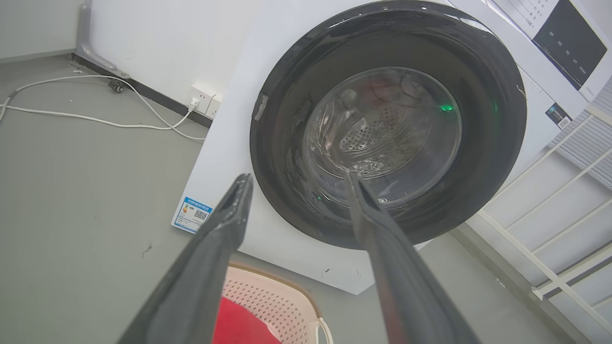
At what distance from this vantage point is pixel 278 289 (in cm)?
52.4

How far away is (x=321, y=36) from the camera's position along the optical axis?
13.63 inches

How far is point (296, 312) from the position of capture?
53.2 cm

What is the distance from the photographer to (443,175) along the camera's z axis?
0.47 m

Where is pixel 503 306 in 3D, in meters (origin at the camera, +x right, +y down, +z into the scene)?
(1.113, 0.796, 1.248)

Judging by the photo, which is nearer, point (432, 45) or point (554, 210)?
point (432, 45)

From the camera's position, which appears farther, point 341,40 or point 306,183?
point 306,183

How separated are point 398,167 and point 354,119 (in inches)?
6.06

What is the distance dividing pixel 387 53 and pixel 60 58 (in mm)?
1315

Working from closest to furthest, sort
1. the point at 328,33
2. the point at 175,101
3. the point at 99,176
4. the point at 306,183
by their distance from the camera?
1. the point at 328,33
2. the point at 306,183
3. the point at 99,176
4. the point at 175,101

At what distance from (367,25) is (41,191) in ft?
2.65

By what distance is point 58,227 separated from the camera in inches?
19.79

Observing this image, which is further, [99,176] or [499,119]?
[99,176]

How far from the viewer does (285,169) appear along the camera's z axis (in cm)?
47.8

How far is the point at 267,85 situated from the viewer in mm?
387

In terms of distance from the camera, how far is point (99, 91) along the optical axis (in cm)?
92.7

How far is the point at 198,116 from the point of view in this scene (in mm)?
1109

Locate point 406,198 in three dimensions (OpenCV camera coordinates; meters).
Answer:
(0.224, 0.075, 0.515)

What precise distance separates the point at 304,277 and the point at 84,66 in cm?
126.3

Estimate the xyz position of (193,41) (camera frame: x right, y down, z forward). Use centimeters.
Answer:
(-44.6, -49.9, 93.2)

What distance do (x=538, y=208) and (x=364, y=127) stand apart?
1.30m

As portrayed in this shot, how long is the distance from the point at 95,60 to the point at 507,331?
7.492 ft

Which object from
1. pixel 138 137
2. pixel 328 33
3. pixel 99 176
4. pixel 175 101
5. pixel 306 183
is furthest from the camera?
pixel 175 101
